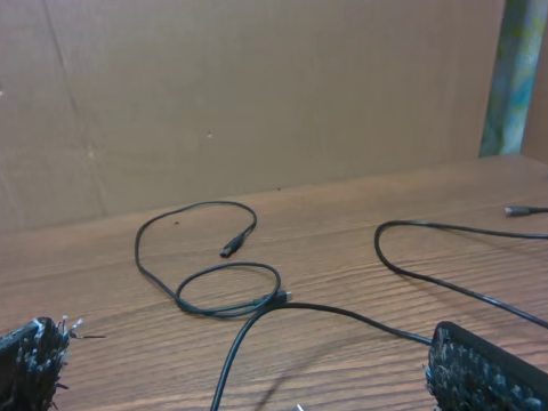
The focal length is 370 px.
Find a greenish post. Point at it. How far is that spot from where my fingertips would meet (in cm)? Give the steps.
Where the fingertips would meet: pixel (250, 339), depth ≈ 9.5 cm
Greenish post: pixel (516, 73), depth ≈ 61.1 cm
Forward = object depth - fingertip depth = 61.1 - 9.5 = 51.6 cm
Right of the fingertips ≈ 44.2 cm
Down from the fingertips ≈ -25.1 cm
Distance = √(forward² + right² + down²) = √(51.6² + 44.2² + (-25.1)²) = 72.4 cm
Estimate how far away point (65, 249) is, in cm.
54.2
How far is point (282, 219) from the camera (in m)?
0.540
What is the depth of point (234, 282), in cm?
42.0
